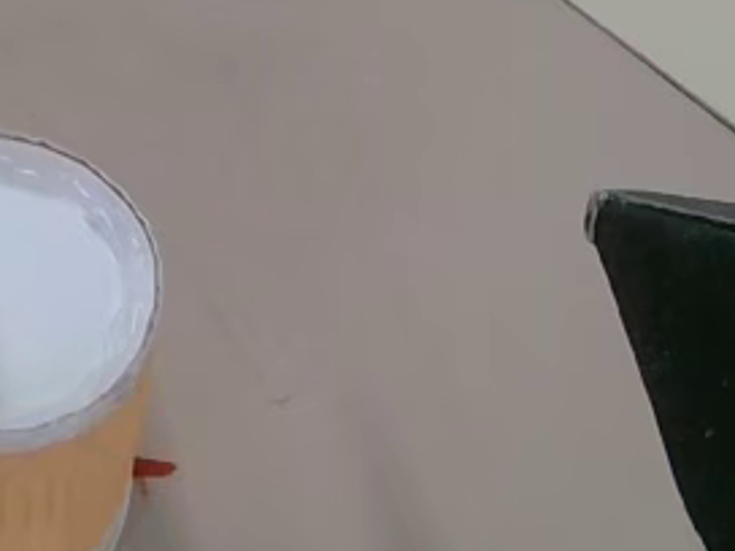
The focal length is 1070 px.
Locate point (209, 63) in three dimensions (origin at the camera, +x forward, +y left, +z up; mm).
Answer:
(296, 44, 60)

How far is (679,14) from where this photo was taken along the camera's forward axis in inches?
15.06

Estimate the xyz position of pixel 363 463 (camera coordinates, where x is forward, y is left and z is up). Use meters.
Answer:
(0.253, 0.002, -0.042)

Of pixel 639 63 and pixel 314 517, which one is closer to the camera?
pixel 314 517

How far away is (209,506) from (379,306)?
70 mm

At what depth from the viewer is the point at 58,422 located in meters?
0.146

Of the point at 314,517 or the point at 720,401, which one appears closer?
the point at 720,401

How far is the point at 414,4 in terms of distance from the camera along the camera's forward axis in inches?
13.38

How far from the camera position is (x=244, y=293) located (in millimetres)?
263

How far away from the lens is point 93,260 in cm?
15.6

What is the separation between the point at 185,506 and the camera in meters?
0.231

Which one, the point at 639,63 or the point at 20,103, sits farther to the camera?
the point at 639,63

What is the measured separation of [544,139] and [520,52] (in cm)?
3.5

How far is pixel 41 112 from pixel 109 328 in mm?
132

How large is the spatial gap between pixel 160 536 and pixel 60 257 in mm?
92

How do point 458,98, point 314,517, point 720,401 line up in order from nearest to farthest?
point 720,401, point 314,517, point 458,98

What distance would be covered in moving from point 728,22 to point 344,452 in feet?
0.755

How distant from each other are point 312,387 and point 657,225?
0.552 feet

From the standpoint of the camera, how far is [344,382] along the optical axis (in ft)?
0.858

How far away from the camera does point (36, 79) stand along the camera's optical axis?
0.892 feet

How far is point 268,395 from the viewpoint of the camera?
0.252 meters

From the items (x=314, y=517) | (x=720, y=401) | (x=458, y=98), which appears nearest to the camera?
(x=720, y=401)

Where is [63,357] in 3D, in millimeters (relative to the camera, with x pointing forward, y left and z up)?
(149, 43, -12)
